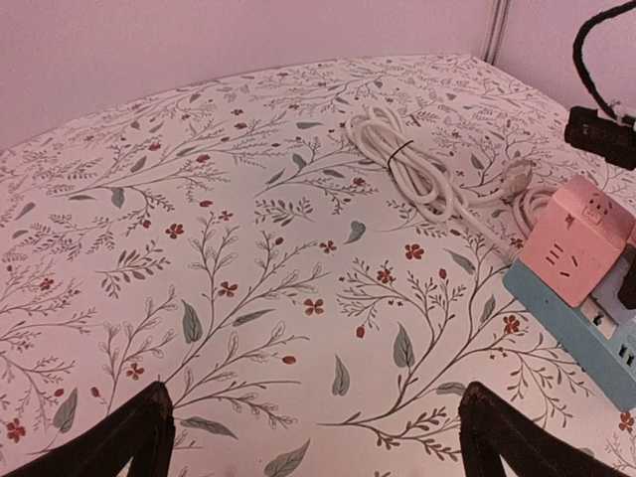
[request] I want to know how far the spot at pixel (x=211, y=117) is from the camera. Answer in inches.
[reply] 16.0 inches
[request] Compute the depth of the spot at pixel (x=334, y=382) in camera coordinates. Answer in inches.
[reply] 7.5 inches
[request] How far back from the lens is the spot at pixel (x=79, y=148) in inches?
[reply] 14.4 inches
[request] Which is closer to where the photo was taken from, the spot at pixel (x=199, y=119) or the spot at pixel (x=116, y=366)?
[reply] the spot at pixel (x=116, y=366)
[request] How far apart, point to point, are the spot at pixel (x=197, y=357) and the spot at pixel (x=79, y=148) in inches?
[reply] 13.8 inches
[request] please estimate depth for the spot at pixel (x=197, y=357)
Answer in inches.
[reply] 7.8 inches
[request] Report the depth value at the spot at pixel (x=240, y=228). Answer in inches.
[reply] 10.8 inches
